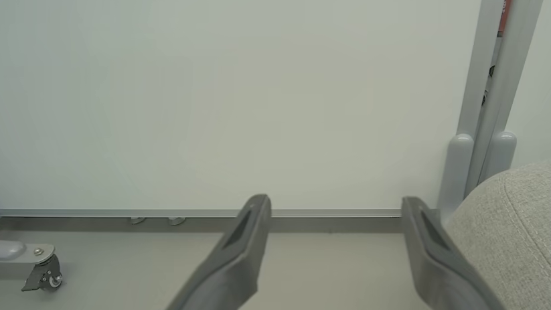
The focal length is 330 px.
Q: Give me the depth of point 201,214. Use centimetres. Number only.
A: 67.9
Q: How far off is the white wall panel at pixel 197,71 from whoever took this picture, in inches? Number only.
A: 21.0
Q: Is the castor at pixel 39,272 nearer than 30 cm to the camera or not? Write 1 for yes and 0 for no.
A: 0
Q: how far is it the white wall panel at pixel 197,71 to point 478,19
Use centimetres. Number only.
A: 41.4
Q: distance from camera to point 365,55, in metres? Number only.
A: 0.476
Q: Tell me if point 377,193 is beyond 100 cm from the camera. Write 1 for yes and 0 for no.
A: 0
